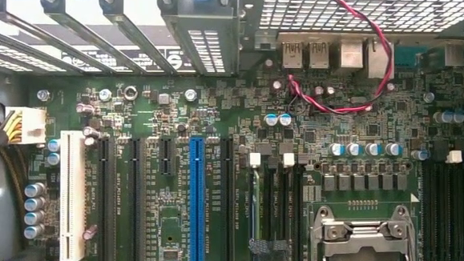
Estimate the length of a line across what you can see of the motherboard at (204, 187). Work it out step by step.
True size ≈ 29.1 cm
Endpoints: (45, 193), (454, 179)
Size in the image = sqrt((454 - 45)^2 + (193 - 179)^2) = 409 px
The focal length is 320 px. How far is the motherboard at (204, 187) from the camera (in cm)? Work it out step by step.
Depth = focal length * true size / size in the image = 320 * 29.1 / 409 = 22.8 cm
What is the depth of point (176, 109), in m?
0.223
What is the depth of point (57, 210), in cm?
21.6
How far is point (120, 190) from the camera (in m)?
0.219
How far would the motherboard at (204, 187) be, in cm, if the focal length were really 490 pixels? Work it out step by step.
Depth = focal length * true size / size in the image = 490 * 29.1 / 409 = 34.9 cm
